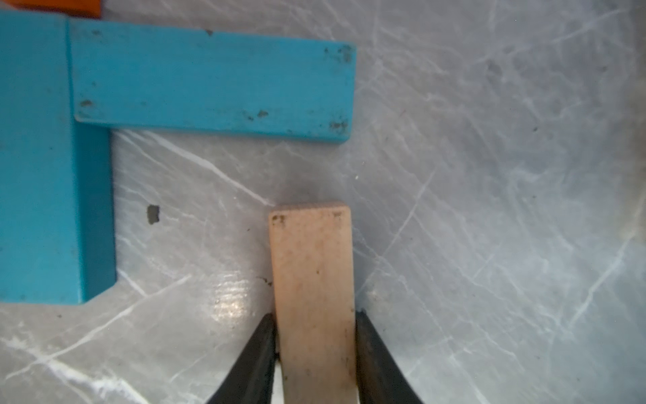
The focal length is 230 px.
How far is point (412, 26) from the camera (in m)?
0.09
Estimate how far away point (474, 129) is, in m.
0.09
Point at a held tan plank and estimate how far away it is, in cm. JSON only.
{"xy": [312, 251], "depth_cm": 8.0}
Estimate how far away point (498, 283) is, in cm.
10.1
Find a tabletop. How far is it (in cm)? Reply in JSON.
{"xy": [488, 210], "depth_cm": 9.7}
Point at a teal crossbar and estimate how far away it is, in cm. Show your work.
Position in the image: (209, 83)
Endpoints: (71, 70), (353, 95)
Apparent size = √((353 − 71)² + (95 − 70)²) = 283 px
Real size ≈ 9.0 cm
Depth = focal length × real size ÷ apparent size = 230 × 9.0 ÷ 283 = 7.3 cm
